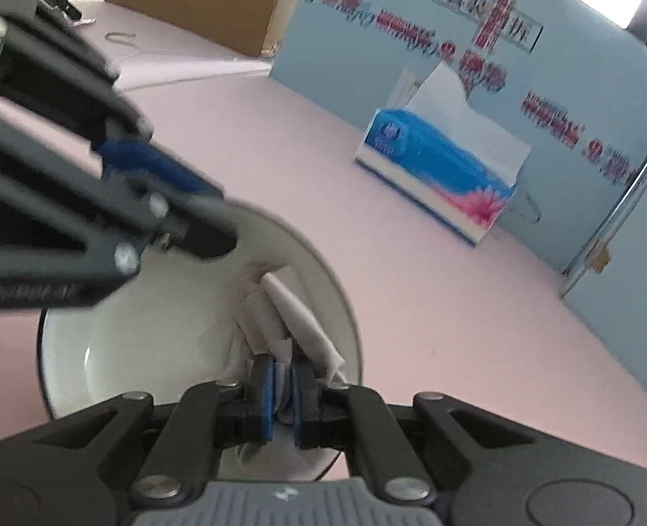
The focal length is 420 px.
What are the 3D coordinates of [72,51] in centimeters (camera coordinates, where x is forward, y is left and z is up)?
(10.8, 8.0, 6.9)

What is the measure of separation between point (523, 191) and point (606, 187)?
10.3 cm

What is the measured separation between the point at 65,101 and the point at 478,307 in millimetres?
310

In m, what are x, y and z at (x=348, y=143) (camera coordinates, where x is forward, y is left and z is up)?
(0.471, -0.030, 0.136)

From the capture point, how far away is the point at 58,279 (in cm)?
7.1

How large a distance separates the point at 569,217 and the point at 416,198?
0.634 feet

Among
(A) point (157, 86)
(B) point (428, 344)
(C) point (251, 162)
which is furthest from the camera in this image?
(A) point (157, 86)

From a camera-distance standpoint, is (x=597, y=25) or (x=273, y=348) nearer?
(x=273, y=348)

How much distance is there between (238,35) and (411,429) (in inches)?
26.28

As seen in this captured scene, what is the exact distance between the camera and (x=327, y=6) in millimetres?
481

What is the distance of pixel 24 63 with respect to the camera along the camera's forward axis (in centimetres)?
8.8

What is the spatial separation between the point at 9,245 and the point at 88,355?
6.5 centimetres

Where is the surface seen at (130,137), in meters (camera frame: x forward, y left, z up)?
(0.123, 0.062, 0.041)

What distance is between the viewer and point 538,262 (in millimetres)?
450

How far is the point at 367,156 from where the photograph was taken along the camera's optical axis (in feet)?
1.387

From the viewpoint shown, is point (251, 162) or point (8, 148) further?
point (251, 162)

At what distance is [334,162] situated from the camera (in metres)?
0.418

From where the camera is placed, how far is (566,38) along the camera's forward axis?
0.359 m

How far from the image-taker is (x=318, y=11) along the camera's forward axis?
490 mm

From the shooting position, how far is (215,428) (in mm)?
90

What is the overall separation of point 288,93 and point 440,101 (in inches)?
8.38

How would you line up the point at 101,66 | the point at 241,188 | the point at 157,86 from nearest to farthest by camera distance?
1. the point at 101,66
2. the point at 241,188
3. the point at 157,86

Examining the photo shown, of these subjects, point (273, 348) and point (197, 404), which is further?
point (273, 348)
